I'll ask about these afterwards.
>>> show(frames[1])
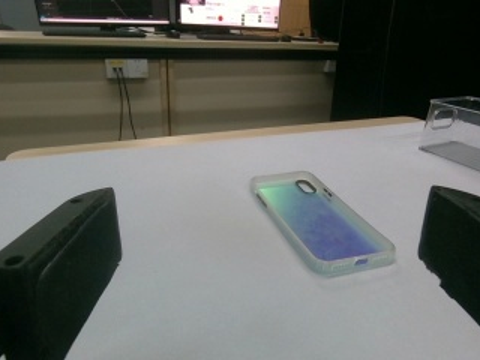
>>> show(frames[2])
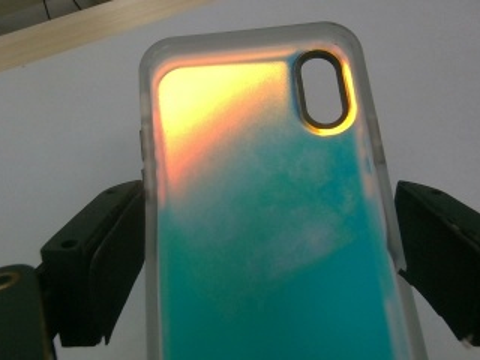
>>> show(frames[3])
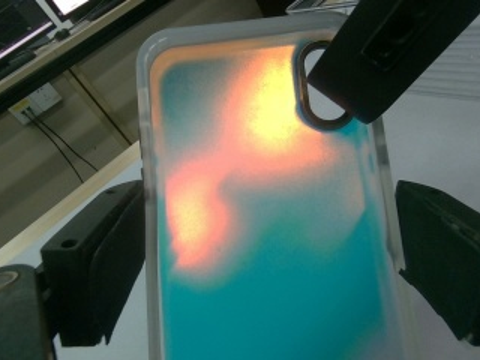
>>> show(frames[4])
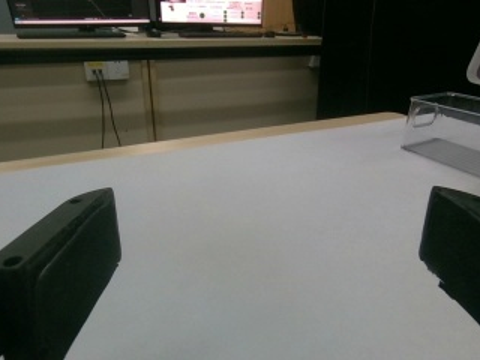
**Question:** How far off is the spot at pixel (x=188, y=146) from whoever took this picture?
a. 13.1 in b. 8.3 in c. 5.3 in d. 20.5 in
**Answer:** d

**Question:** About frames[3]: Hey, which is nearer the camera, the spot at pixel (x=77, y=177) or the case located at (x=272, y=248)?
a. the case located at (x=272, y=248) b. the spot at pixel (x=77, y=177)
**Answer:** a

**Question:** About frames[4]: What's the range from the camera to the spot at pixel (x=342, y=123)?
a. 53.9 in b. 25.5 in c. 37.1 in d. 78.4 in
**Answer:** b

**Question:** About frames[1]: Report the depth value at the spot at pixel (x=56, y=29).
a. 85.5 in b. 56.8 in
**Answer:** b

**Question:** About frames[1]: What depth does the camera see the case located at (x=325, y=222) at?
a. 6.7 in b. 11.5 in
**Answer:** b

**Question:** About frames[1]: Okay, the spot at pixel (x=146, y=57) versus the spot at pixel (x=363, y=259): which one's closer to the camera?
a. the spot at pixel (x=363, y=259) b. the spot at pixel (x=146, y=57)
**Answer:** a

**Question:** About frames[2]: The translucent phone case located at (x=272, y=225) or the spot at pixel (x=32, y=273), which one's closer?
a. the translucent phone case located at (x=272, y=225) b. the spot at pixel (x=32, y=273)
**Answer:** b

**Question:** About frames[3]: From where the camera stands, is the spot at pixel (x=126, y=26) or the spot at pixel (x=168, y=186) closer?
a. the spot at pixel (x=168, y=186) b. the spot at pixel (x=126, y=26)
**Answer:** a

